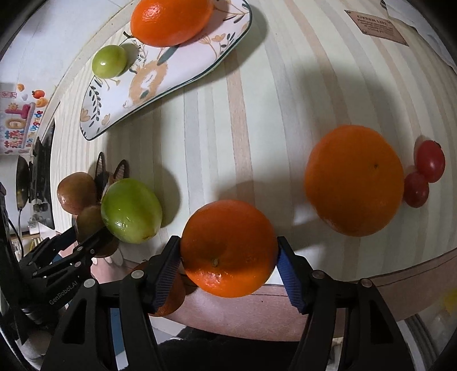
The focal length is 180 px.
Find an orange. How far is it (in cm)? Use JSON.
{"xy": [229, 244], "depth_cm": 8.5}
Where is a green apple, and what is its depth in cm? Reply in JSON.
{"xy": [130, 207], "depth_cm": 12.1}
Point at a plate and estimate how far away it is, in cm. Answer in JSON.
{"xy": [159, 71], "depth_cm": 14.8}
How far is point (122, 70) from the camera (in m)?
0.173
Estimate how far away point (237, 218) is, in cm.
9.1
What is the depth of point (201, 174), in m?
0.144
